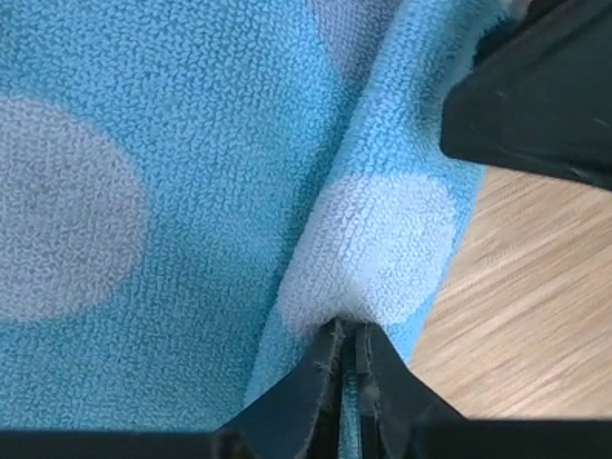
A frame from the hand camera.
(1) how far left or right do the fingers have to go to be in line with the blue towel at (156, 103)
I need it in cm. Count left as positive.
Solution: +4.2
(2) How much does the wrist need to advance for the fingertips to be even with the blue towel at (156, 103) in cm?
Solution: 3.0
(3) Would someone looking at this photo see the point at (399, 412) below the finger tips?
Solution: yes
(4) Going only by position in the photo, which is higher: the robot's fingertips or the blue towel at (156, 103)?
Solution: the blue towel at (156, 103)
